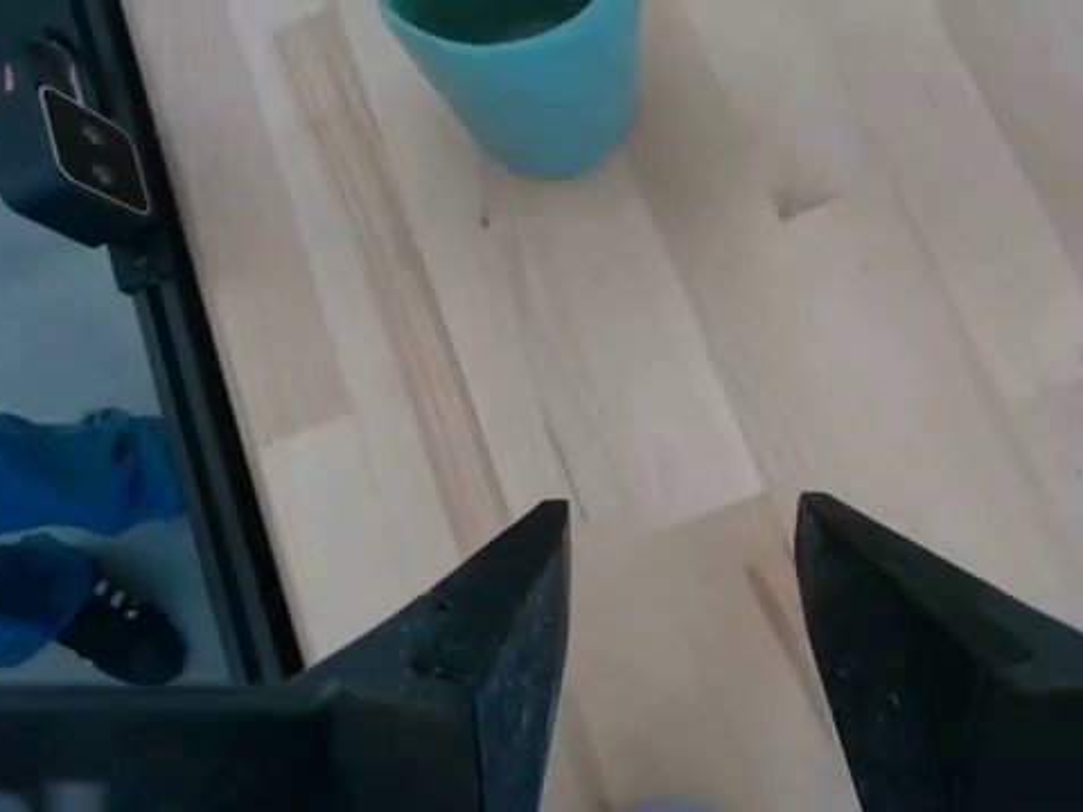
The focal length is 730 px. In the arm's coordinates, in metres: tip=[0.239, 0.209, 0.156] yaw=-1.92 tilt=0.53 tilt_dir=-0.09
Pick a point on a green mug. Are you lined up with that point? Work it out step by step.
Green mug: pixel (515, 71)
Going straight down, the gripper lands at: (711, 524)
Offset right in the image: about -0.054 m
Offset up in the image: about 0.137 m
Image right, in the arm's axes = (cos(yaw), sin(yaw)) = (cos(-1.92), sin(-1.92)) = (-0.342, -0.940)
Image up, in the arm's axes = (-sin(yaw), cos(yaw)) = (0.940, -0.342)
Move = offset right * image right + offset up * image up = -0.054 * (-0.342, -0.940) + 0.137 * (0.940, -0.342) = (0.147, 0.004) m
Goal = tip + move = (0.239, 0.209) + (0.147, 0.004) = (0.386, 0.213) m
Length of the move = sqrt(0.147^2 + 0.004^2) = 0.147 m
Lined up (within 0.02 m)? 0.147 >= 0.02, so no
